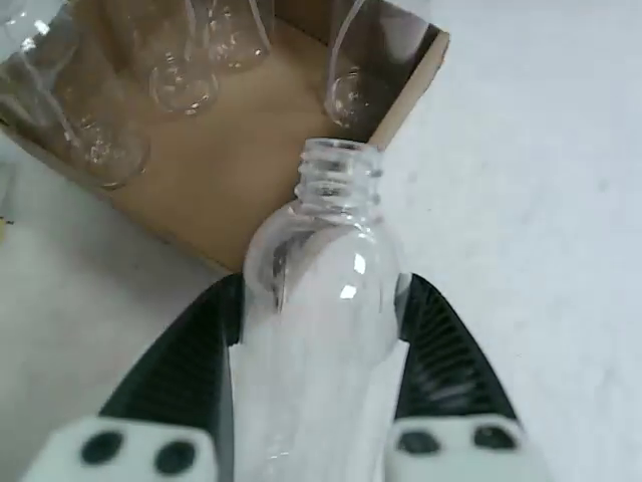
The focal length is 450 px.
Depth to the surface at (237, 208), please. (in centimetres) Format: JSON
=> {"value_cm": 24.9}
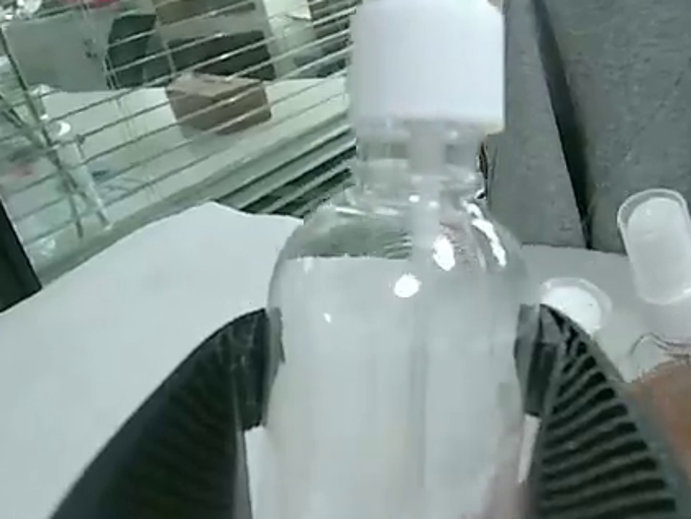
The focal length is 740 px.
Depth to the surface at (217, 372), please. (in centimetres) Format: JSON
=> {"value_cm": 12.1}
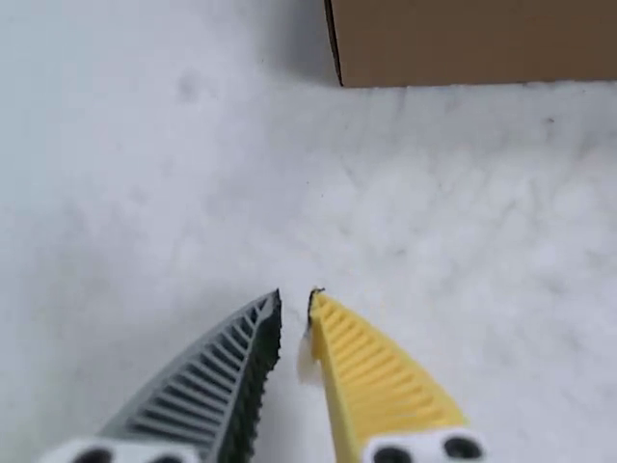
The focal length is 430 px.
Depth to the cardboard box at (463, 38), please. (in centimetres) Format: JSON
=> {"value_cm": 15.6}
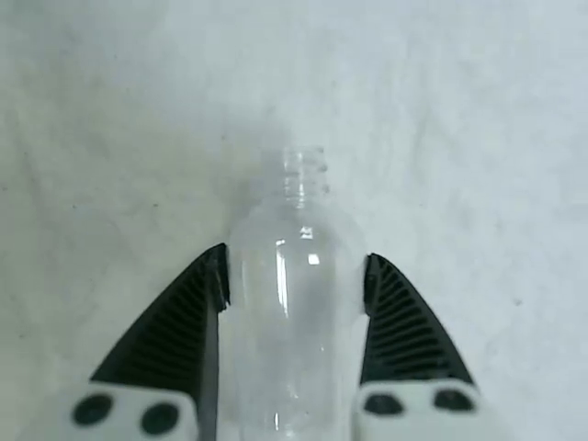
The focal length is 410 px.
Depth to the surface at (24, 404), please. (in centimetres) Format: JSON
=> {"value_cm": 16.7}
